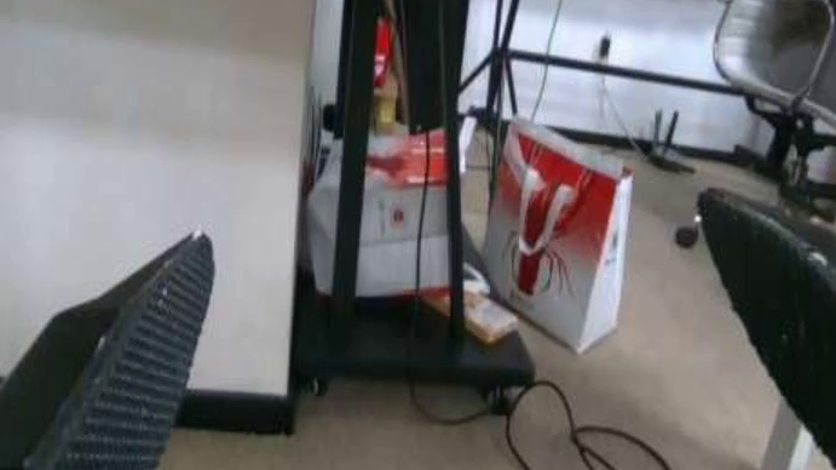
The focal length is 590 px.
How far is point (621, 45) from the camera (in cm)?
295.2
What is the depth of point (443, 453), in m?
0.91
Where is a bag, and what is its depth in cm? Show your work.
Pixel: (558, 219)
Endpoints: (488, 227), (624, 247)
Apparent span = √((624 − 488)² + (247 − 227)²) = 137 px
Physical span ≈ 29.6 cm
Depth = focal length × physical span ÷ apparent span = 590 × 29.6 ÷ 137 = 127.5 cm
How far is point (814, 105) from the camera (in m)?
1.61
